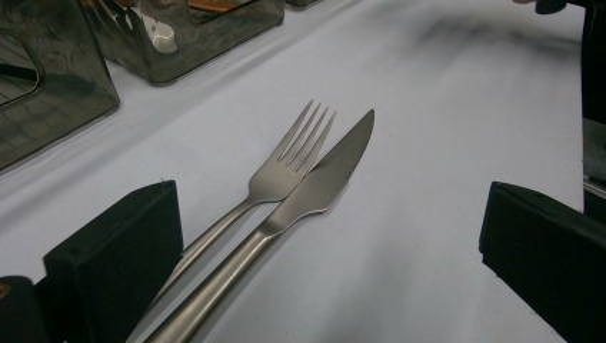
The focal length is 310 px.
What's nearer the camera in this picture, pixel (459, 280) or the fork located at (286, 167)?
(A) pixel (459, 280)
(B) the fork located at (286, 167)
(A)
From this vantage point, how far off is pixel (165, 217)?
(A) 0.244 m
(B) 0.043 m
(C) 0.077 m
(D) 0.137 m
(C)
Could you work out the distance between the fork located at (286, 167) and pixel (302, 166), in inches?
0.4 in
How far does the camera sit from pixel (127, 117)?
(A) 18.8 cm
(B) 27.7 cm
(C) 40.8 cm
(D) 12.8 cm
(A)
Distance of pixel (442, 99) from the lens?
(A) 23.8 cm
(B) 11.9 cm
(A)
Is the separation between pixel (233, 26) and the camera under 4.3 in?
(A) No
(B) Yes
(A)
